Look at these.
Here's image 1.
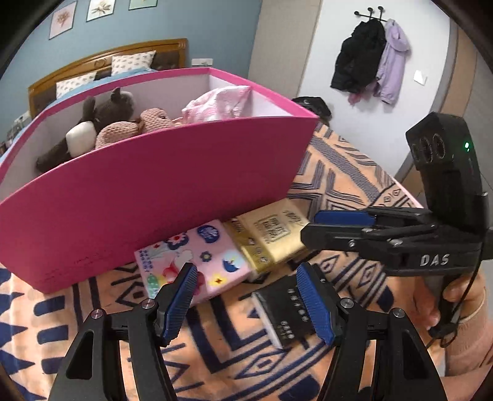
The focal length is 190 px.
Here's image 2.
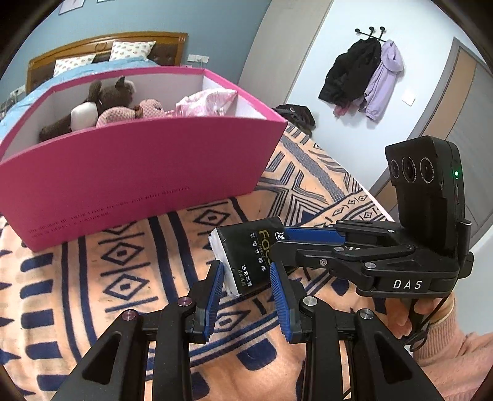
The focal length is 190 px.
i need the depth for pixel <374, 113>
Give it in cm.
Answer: 95.6 cm.
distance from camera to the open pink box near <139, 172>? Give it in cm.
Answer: 12.7 cm.
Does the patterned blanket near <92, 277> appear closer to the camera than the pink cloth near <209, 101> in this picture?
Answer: Yep.
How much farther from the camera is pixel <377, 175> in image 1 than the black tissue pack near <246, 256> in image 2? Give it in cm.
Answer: 19.0 cm.
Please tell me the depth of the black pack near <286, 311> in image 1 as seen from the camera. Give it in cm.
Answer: 12.0 cm.
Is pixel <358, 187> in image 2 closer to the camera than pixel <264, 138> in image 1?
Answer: Nope.
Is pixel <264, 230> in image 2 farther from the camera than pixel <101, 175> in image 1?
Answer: Yep.
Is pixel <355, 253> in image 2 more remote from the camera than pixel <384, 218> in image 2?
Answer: Nope.
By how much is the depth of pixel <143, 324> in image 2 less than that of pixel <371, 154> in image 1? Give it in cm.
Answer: 111.4 cm.
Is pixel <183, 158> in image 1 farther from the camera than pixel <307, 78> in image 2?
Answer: Nope.
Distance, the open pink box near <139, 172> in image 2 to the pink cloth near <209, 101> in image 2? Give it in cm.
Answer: 14.8 cm.
